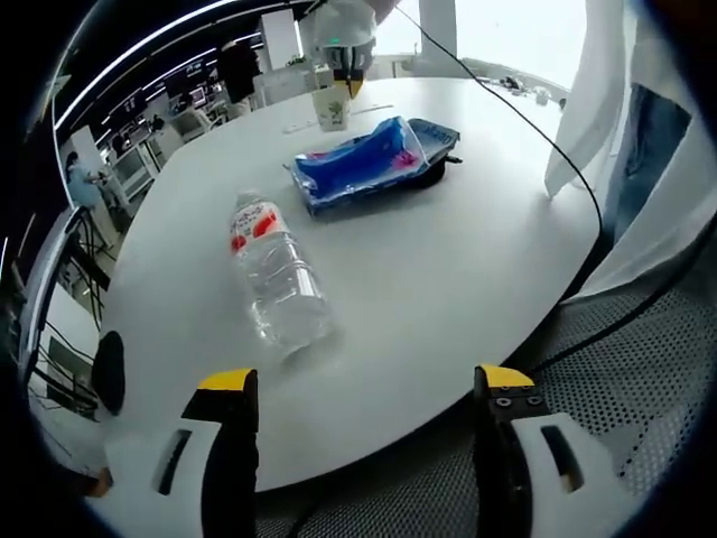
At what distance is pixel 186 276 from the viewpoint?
217 mm

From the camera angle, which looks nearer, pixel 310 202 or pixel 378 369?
pixel 378 369

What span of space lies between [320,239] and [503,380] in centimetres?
19.4

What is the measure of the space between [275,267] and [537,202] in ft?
1.011

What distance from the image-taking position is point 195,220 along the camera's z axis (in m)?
0.286

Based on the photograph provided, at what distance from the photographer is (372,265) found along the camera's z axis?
0.661 ft

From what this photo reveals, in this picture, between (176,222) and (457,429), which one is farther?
(176,222)

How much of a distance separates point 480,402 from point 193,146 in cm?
104.8

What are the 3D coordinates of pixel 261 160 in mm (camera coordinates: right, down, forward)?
(-194, -195, 376)

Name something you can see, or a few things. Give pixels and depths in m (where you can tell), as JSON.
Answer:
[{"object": "white coat", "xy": [585, 110]}, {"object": "black cable", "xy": [519, 112]}, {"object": "clear water bottle", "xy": [280, 280]}, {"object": "mesh chair seat", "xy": [627, 448]}, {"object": "blue tissue pack", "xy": [370, 163], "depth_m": 0.242}]

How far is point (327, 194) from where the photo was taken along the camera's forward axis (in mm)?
238

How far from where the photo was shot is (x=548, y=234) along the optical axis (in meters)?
0.205

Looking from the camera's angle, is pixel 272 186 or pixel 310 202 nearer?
pixel 310 202

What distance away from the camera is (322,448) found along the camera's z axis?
0.375ft

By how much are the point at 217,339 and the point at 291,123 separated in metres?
0.559

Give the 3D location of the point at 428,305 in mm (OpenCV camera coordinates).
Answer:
(47, 29, 173)

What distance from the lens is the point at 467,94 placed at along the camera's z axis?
68.2 centimetres

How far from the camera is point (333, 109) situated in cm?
32.4
